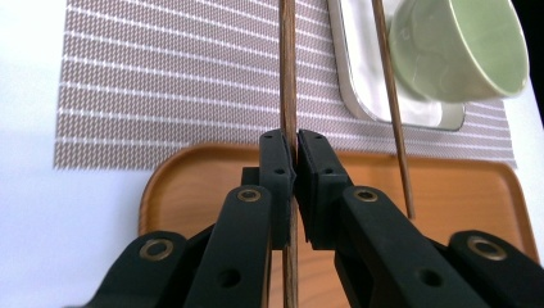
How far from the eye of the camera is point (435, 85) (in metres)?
0.21

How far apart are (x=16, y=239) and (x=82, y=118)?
2.10 inches

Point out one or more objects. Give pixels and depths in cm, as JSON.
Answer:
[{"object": "dark wooden chopstick", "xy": [288, 77], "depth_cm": 11.0}]

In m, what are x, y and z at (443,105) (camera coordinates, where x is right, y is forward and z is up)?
(0.168, 0.272, 0.047)

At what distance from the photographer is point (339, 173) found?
80 mm

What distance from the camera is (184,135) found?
145 mm

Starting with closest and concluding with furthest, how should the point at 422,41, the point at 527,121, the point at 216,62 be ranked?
the point at 216,62 < the point at 422,41 < the point at 527,121

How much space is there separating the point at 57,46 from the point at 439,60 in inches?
8.87

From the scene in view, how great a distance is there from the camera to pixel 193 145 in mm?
132

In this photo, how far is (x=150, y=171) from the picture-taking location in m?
0.13

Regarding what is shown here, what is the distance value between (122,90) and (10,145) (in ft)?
0.16

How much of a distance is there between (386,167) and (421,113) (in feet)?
0.26

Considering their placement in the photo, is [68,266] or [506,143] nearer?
[68,266]

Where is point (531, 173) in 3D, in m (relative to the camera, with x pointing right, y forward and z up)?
(0.340, 0.362, -0.026)

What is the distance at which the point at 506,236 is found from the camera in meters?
0.28

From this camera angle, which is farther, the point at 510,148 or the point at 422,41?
the point at 510,148

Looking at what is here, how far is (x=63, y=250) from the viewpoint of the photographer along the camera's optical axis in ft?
0.37

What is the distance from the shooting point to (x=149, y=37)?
0.15 m
